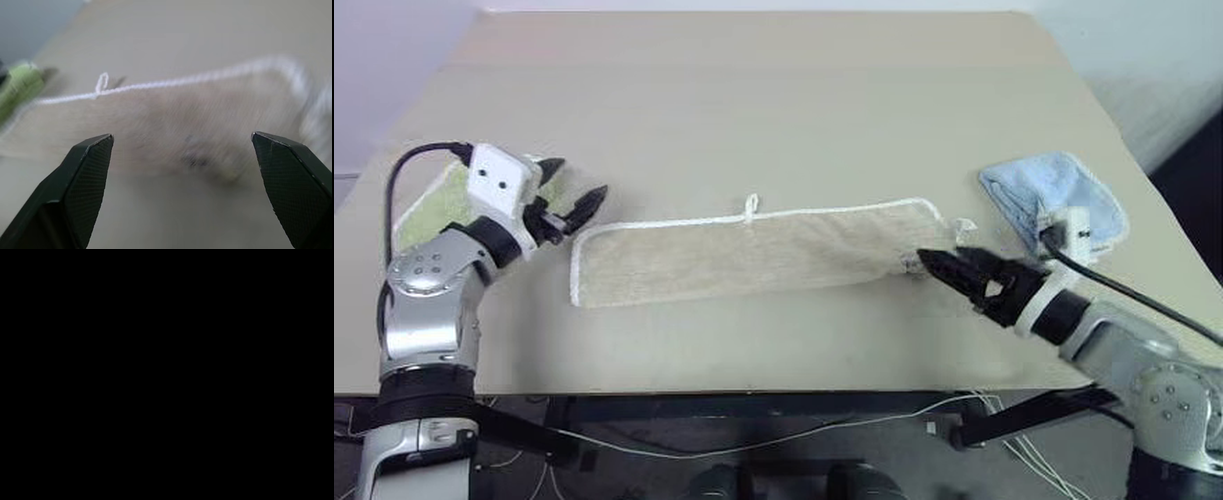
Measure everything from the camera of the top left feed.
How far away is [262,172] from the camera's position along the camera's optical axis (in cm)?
9.3

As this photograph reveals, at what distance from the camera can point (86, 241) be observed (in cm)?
6.8

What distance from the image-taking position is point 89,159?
7.2 centimetres

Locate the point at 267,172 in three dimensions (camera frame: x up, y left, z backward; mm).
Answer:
(-21, -45, -88)

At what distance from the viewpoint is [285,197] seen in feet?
0.243

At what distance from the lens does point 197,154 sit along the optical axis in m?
0.155

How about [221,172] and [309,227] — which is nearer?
[309,227]

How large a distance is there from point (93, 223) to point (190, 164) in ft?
0.298

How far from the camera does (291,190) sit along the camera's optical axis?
71 mm

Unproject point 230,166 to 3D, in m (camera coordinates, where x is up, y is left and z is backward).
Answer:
(-0.028, -0.044, -0.135)

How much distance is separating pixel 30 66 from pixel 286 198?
1.844 ft

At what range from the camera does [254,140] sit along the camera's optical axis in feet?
0.329

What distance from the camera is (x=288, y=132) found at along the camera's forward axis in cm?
13.0

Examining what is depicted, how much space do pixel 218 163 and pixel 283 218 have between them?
0.216 feet

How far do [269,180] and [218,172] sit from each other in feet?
0.171

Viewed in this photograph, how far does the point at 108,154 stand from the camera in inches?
3.83

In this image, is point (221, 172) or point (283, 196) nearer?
point (283, 196)

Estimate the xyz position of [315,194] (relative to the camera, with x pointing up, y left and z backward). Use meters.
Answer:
(-0.021, -0.045, -0.060)
